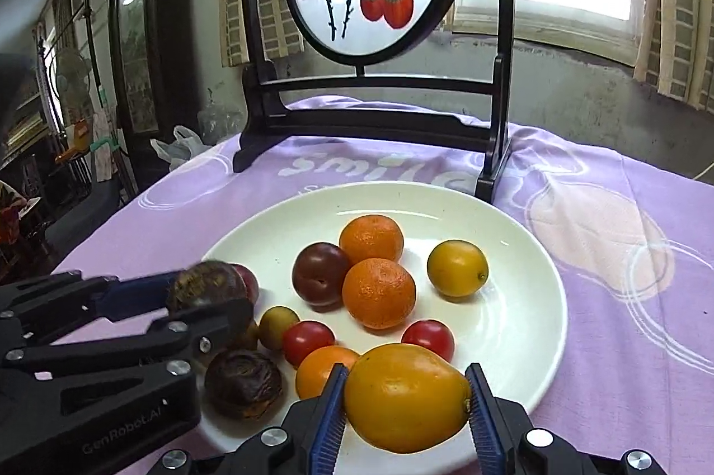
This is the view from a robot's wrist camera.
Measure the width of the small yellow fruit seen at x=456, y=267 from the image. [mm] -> 39
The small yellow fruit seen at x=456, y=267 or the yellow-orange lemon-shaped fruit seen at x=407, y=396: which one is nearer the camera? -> yellow-orange lemon-shaped fruit
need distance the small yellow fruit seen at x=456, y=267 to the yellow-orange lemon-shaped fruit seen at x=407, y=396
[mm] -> 127
